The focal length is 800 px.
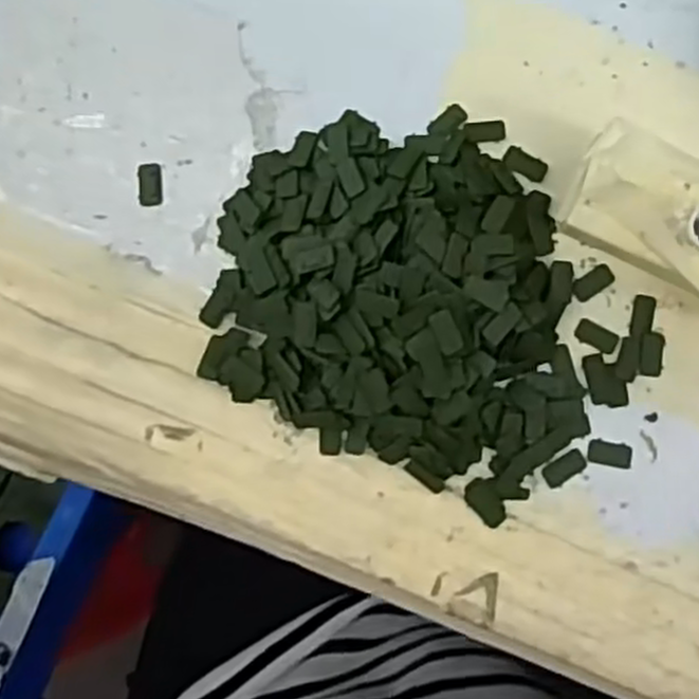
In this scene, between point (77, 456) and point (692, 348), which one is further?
point (77, 456)

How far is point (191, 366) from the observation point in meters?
0.286

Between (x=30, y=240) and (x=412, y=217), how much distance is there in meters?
0.129

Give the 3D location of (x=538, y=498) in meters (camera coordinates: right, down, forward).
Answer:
(0.062, 0.047, 0.269)

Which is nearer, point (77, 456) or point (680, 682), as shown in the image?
point (680, 682)

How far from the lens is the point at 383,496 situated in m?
0.278

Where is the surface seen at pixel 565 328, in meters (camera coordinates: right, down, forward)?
(0.072, -0.007, 0.263)

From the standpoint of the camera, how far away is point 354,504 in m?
0.280

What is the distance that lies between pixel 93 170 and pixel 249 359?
84 millimetres

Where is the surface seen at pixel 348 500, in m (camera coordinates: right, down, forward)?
(0.003, 0.046, 0.280)

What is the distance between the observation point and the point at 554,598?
0.270 m

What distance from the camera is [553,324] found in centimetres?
25.9

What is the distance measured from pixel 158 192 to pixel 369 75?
8.2 centimetres

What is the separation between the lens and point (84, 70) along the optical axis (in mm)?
293

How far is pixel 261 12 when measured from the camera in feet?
0.910

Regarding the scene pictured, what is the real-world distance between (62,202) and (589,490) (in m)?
0.200

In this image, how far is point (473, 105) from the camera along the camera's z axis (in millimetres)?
263

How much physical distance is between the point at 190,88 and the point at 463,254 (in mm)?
114

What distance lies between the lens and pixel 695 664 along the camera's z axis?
0.857 feet

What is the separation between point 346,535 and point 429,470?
3.4 cm
